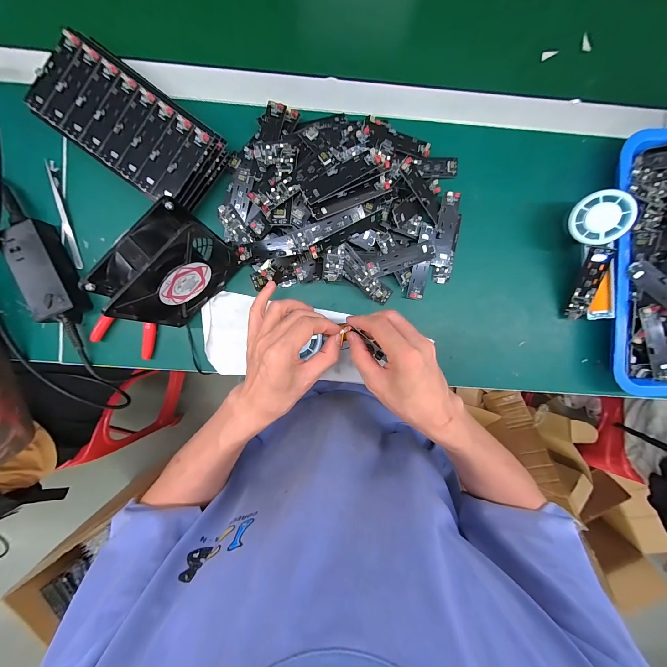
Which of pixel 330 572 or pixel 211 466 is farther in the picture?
pixel 211 466

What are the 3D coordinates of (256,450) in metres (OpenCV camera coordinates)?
(-0.127, 0.192, 0.467)

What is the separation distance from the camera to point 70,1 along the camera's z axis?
0.44m

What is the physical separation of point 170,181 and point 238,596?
15.53 inches

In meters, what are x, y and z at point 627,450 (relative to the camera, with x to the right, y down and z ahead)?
(0.731, 0.290, 0.705)

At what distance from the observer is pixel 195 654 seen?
17.8 centimetres

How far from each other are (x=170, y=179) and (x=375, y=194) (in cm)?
23.1

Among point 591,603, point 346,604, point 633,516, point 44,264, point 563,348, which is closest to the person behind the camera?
point 346,604

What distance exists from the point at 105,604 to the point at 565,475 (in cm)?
108.1

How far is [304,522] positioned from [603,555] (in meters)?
1.66

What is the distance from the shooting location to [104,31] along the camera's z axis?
0.49 m

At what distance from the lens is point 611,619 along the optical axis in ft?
0.74

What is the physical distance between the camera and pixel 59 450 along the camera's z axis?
0.60 metres

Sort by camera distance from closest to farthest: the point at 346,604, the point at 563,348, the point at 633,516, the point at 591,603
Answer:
the point at 346,604 < the point at 591,603 < the point at 563,348 < the point at 633,516

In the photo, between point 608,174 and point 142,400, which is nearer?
point 608,174

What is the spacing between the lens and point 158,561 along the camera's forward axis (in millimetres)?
251

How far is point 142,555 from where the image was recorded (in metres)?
0.25

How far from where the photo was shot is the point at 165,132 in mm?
318

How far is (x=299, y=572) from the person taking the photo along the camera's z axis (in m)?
0.20

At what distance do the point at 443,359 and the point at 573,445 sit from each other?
72.4 centimetres

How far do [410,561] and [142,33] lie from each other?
34.46 inches

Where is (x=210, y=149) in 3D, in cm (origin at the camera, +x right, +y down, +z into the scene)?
(-14.0, -20.9, 32.2)

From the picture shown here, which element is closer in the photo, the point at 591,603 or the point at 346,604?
the point at 346,604
